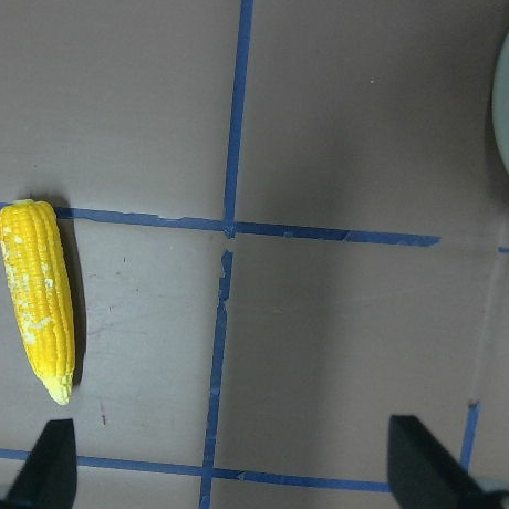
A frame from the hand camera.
max dimension of the corn	181 millimeters
width of the corn	45 millimeters
